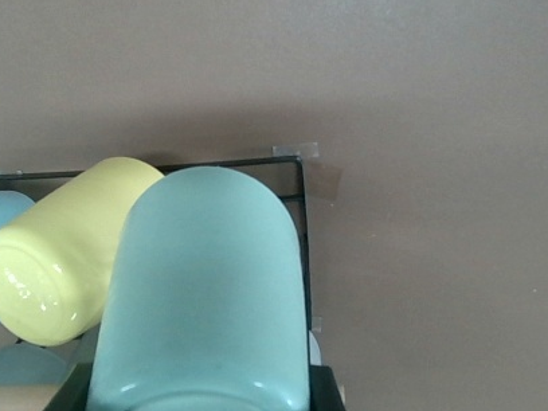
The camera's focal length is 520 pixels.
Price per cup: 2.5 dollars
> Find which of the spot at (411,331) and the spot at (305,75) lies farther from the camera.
the spot at (411,331)
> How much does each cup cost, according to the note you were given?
Each cup costs 2.5 dollars.
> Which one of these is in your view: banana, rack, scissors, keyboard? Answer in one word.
Rack
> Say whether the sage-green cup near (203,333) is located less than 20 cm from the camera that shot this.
yes
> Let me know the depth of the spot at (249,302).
13.5 cm
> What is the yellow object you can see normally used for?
Holding drinks
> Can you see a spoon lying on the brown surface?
No, there's no spoon.
